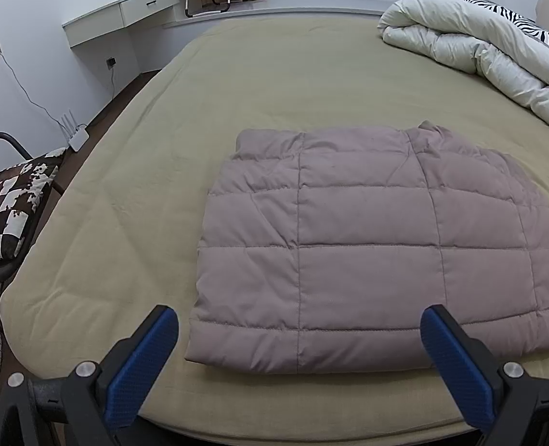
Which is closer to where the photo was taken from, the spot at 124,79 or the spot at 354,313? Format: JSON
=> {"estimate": "spot at 354,313"}
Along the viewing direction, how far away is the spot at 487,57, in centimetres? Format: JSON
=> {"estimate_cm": 65.7}
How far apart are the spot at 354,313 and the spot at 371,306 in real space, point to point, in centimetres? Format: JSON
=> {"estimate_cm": 1.7}
